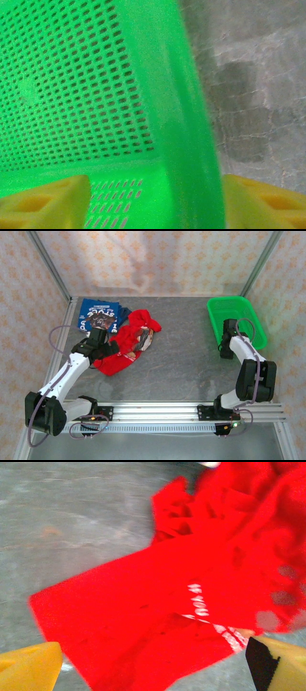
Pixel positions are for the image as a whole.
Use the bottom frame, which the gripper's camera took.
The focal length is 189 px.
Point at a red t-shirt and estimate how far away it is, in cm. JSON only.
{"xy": [144, 620], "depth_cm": 19.0}
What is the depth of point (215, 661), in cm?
20.6
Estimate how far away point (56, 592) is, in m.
0.18
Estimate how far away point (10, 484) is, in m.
0.19
